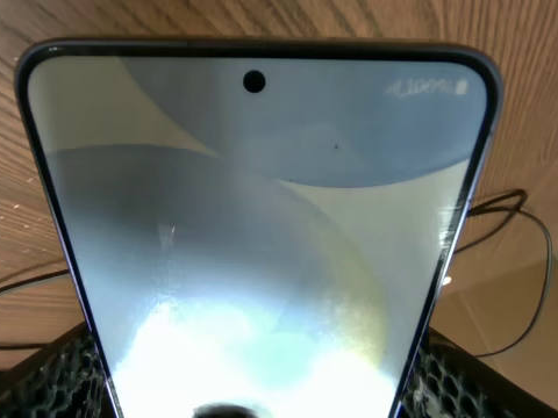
Operator: How far is the spot at (x=109, y=182) located from the spot at (x=28, y=166)?
[A] 7.1 cm
[B] 4.2 cm
[C] 11.9 cm
[D] 20.0 cm
Robot: [C] 11.9 cm
Operator: Find the distance between the spot at (x=457, y=278) and the camera.
[A] 36.4 cm
[B] 72.2 cm
Robot: [B] 72.2 cm
Operator: Tell me the distance from the camera to the spot at (x=471, y=302).
[A] 90.4 cm
[B] 43.9 cm
[C] 21.3 cm
Robot: [A] 90.4 cm
Operator: Please determine how far apart the spot at (x=457, y=278) and the spot at (x=471, y=302) are.
[A] 12.8 cm
[B] 23.5 cm
Robot: [B] 23.5 cm
Operator: Judging from the image, how far is the spot at (x=109, y=272) from the spot at (x=333, y=164)?
[A] 4.9 cm
[B] 3.3 cm
Robot: [A] 4.9 cm
Operator: Who's closer to the camera, the spot at (x=28, y=166) or the spot at (x=293, y=329)?
[A] the spot at (x=293, y=329)
[B] the spot at (x=28, y=166)
Robot: [A] the spot at (x=293, y=329)
